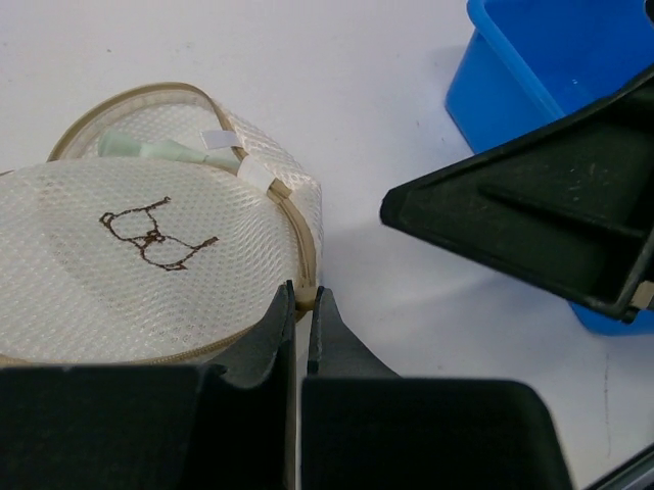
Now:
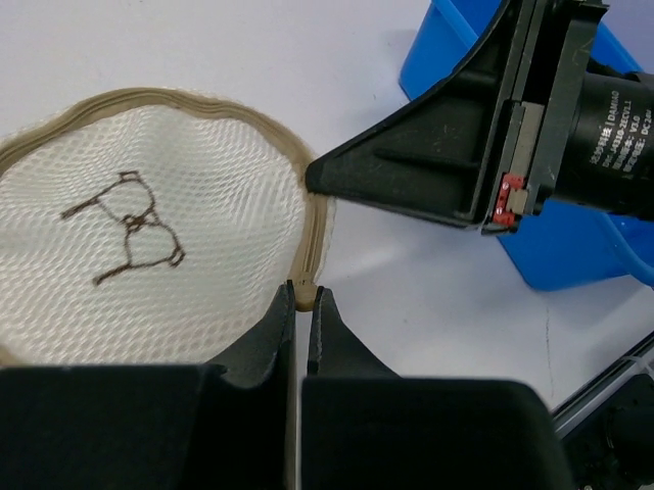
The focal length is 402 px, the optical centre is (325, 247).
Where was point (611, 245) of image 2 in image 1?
out of view
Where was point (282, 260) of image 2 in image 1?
hidden
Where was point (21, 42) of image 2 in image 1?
[83, 98]
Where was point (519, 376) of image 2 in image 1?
[569, 431]
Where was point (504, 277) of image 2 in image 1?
[556, 318]
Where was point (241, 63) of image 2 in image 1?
[281, 99]
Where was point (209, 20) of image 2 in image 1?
[252, 58]
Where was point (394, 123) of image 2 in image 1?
moved
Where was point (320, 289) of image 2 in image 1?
on the gripper
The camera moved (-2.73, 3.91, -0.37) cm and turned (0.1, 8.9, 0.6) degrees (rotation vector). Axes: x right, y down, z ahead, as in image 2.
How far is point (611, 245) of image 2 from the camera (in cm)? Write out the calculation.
Same point in image 1: out of view, so can't triangulate
Estimated depth ≈ 34.1 cm
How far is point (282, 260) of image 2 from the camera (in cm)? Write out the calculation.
Same point in image 1: hidden, so can't triangulate
Estimated depth ≈ 17.5 cm
